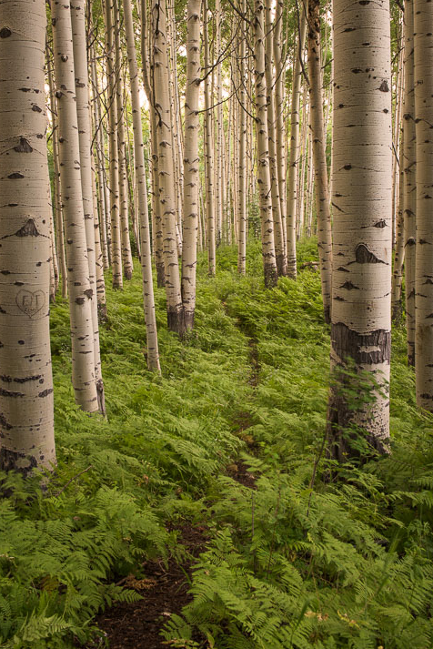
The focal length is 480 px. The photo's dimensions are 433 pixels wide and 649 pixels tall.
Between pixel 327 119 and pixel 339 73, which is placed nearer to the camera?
pixel 339 73

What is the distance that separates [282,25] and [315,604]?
16873mm

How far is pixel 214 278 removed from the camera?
13.3 m

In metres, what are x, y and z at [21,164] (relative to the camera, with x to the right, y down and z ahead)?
(-1.14, -0.94, 2.72)

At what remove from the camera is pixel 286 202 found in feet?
47.3

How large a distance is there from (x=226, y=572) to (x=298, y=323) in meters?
7.06

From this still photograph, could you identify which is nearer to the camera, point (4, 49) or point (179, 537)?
point (4, 49)

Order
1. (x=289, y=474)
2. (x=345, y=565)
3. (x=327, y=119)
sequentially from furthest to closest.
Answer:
(x=327, y=119) > (x=289, y=474) > (x=345, y=565)

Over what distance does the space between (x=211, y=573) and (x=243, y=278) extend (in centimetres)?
1060

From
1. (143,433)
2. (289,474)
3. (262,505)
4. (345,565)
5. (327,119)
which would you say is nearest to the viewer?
(345,565)

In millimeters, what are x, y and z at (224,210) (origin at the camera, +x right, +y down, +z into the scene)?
(374, -5530, 22700)

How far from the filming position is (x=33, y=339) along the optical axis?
2892 millimetres

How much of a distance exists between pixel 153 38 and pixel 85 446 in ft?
22.6

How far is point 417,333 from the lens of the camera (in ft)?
14.4

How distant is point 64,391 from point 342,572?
346cm

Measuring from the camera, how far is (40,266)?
288 centimetres

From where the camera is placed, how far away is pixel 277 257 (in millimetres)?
12600

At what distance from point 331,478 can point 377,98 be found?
8.33 feet

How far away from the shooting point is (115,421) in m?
4.56

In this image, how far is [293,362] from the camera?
277 inches

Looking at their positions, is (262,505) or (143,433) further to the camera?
(143,433)

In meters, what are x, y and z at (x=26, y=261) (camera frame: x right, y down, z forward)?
(-1.13, -0.38, 2.82)

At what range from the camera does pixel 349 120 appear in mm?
3113
